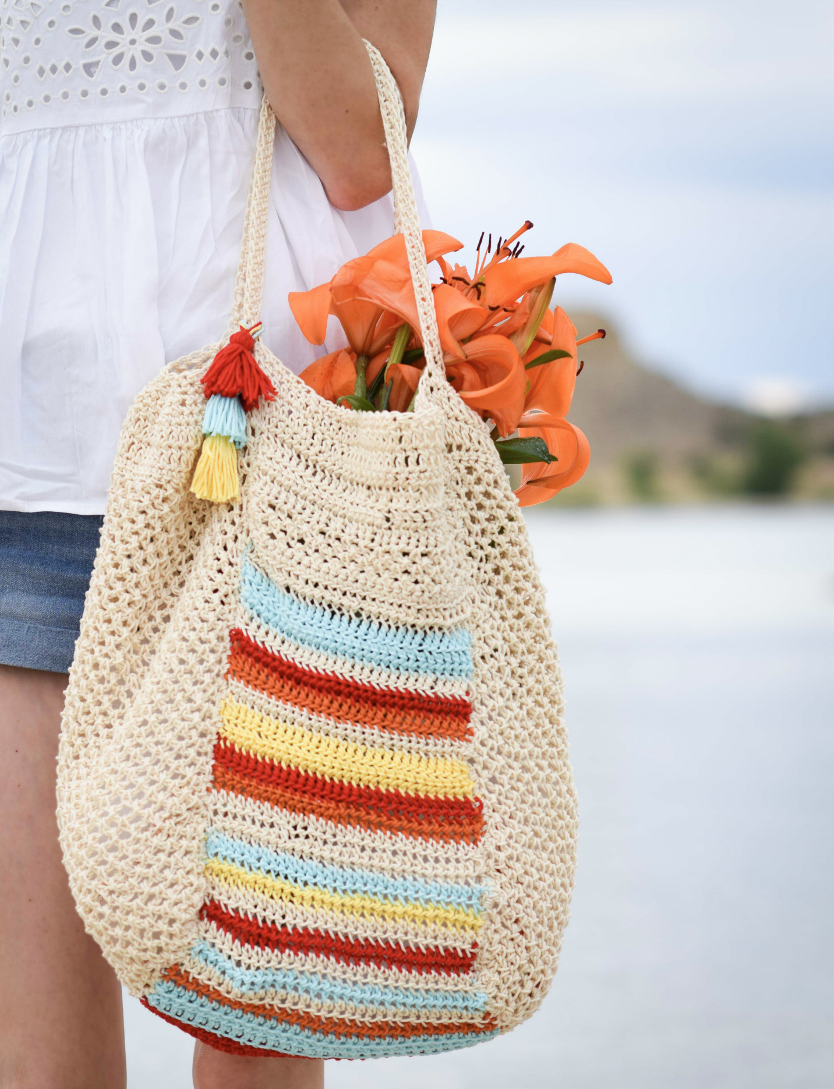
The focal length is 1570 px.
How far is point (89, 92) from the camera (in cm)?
110.6
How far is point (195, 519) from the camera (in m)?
1.07
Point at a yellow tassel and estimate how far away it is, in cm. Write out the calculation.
Position in the image: (216, 470)
Edge pixels: (216, 502), (218, 435)
Span in pixels = sqrt((218 - 216)**2 + (502 - 435)**2) = 67 px
Actual span ~ 4.4 cm
Depth = focal length * actual span / span in pixels = 1570 * 4.4 / 67 = 103.1 cm
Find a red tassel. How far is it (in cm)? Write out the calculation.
Position in the image: (239, 372)
Edge pixels: (229, 338), (251, 410)
Span in pixels = sqrt((251 - 229)**2 + (410 - 338)**2) = 75 px
Actual span ~ 4.9 cm
Depth = focal length * actual span / span in pixels = 1570 * 4.9 / 75 = 102.6 cm
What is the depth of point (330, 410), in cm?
104.9
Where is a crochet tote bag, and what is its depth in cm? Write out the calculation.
Position in the image: (318, 718)
Edge pixels: (265, 108), (333, 1053)
Span in pixels = sqrt((333 - 265)**2 + (1053 - 108)**2) = 947 px
Actual span ~ 62.4 cm
Depth = focal length * actual span / span in pixels = 1570 * 62.4 / 947 = 103.5 cm
